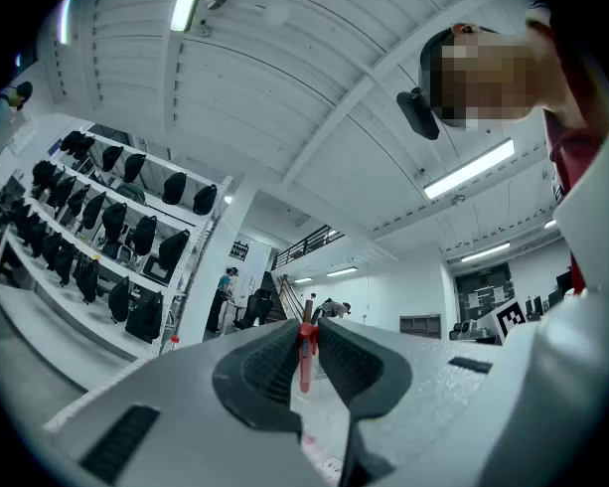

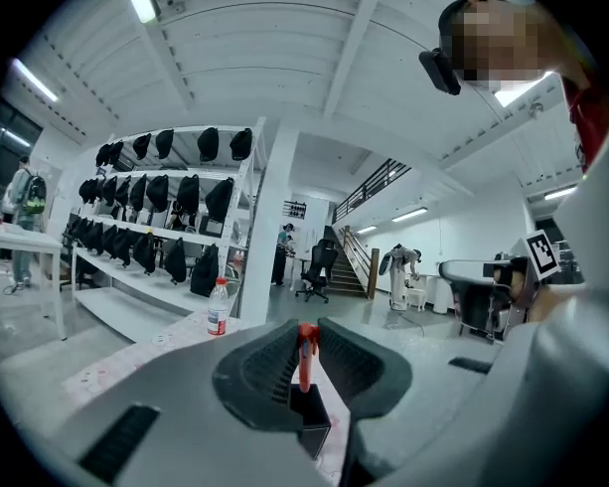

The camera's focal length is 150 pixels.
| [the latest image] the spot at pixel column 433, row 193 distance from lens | 276 cm |
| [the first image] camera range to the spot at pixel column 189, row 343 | 99 cm |
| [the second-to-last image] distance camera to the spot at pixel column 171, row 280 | 72 cm |
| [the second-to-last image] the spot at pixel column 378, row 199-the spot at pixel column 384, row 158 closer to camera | The spot at pixel column 384, row 158 |
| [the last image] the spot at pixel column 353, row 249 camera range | 454 cm |
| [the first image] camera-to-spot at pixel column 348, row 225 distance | 263 cm |
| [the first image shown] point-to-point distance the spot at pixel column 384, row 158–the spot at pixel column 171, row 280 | 239 cm |
